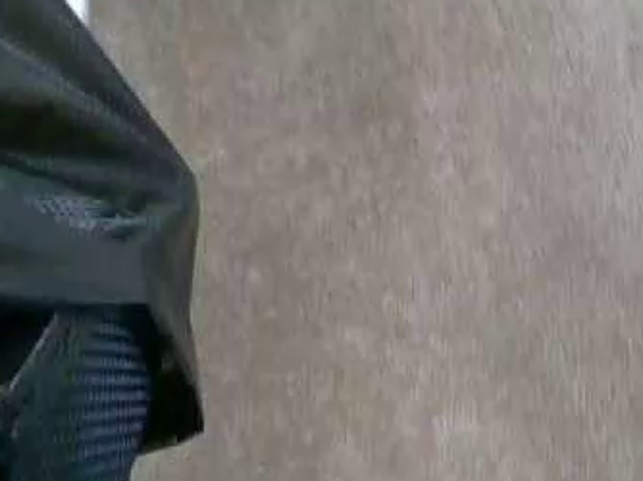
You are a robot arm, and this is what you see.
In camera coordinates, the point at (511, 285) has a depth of 0.386 metres.
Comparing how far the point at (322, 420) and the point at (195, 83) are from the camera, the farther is the point at (195, 83).
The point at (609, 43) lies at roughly 0.400 metres from the camera.
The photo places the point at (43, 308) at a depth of 0.085 metres.
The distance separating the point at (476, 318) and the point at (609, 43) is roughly 0.167 metres.
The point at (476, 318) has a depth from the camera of 0.388 metres.
